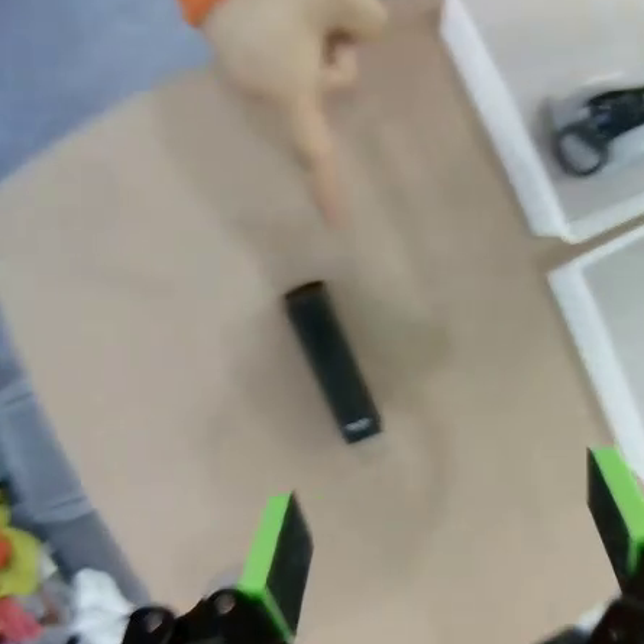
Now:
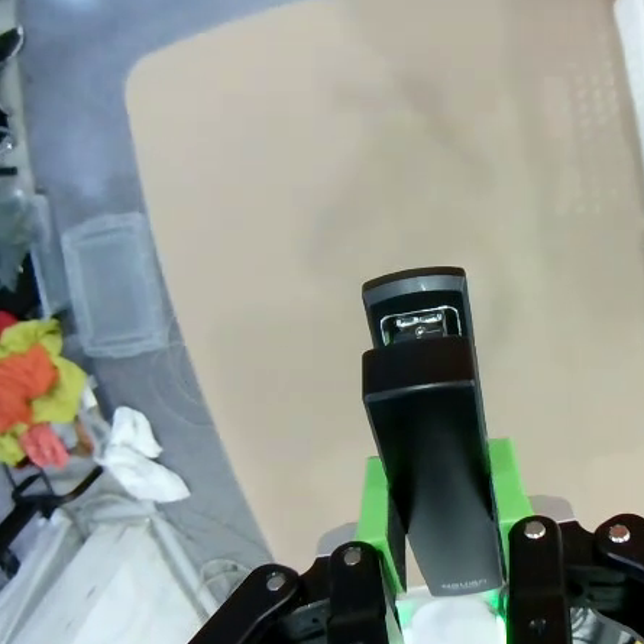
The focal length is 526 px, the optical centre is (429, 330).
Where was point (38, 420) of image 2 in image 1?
[1, 594]
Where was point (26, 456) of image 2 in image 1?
[0, 632]
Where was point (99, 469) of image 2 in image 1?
[74, 637]
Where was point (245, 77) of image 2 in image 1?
[87, 193]
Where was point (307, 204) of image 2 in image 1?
[168, 314]
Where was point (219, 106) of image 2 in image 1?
[67, 228]
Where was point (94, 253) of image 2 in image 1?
[22, 418]
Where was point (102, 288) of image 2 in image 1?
[37, 452]
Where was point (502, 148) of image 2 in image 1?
[358, 207]
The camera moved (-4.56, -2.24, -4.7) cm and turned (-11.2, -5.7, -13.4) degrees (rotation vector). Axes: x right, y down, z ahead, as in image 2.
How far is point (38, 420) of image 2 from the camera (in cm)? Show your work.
Same point in image 1: (1, 594)
Lens distortion: too large to triangulate
Estimated depth ≈ 123.4 cm
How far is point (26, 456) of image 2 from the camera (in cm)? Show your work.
Same point in image 1: (0, 632)
Lens distortion: too large to triangulate
Estimated depth ≈ 125.7 cm
